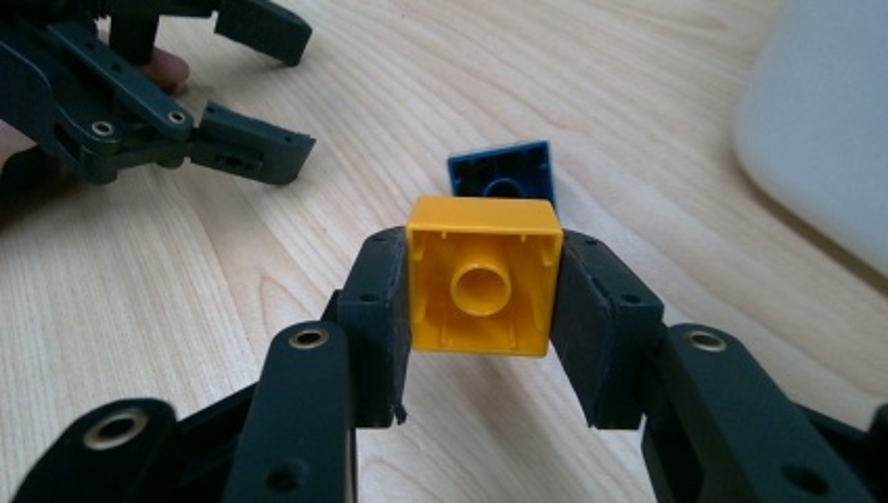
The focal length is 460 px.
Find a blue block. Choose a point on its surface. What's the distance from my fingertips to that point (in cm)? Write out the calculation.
Where the fingertips would meet: pixel (478, 286), depth ≈ 11.2 cm
Blue block: pixel (505, 172), depth ≈ 14.5 cm
Ahead = object depth − fingertip depth = 14.5 − 11.2 = 3.3 cm
Right of the fingertips ≈ 1.1 cm
Down from the fingertips ≈ -3.4 cm
Total distance = √(ahead² + right² + down²) = √(3.3² + 1.1² + (-3.4)²) = 4.9 cm
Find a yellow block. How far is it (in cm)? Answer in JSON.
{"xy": [482, 275], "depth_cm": 10.2}
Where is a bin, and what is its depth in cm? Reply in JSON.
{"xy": [828, 137], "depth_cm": 11.6}
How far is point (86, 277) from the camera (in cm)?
17.6
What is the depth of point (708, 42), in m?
0.20
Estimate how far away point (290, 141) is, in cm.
16.9
